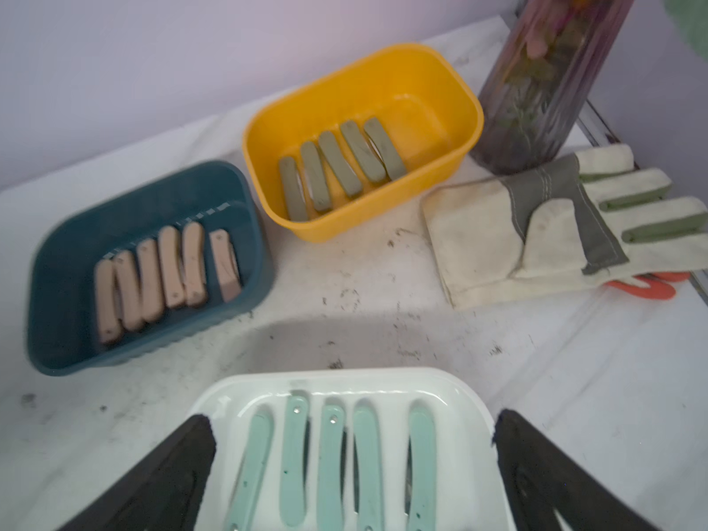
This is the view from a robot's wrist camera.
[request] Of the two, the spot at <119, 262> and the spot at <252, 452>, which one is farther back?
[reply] The spot at <119, 262>.
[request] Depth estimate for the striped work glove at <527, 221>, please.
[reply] 0.312 metres.
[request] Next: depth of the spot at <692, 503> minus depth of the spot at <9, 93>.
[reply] -0.129 metres.
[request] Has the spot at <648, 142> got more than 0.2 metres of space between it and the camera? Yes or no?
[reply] Yes.
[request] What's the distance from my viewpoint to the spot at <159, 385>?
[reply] 0.322 metres.
